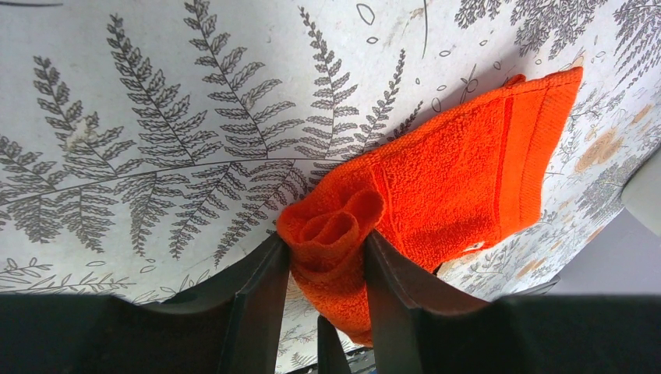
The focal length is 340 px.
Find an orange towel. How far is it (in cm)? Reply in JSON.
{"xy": [443, 188], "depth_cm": 16.9}
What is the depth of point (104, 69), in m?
0.079
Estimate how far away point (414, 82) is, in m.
0.133
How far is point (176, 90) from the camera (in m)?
0.090
